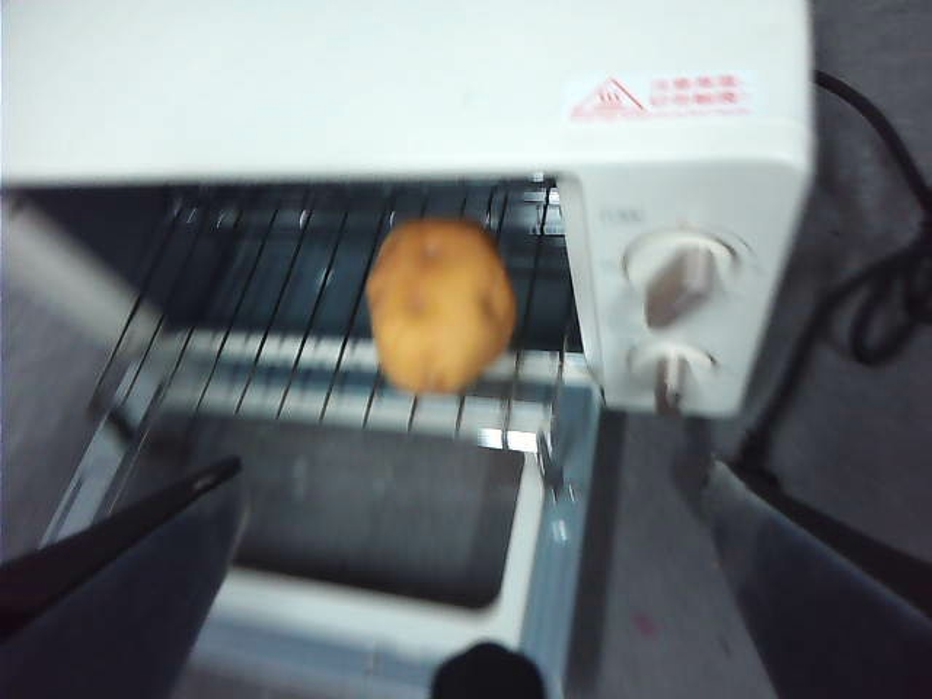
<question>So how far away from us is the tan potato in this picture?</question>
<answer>Approximately 26.5 cm.</answer>
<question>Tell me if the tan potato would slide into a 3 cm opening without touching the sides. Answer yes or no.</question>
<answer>No.</answer>
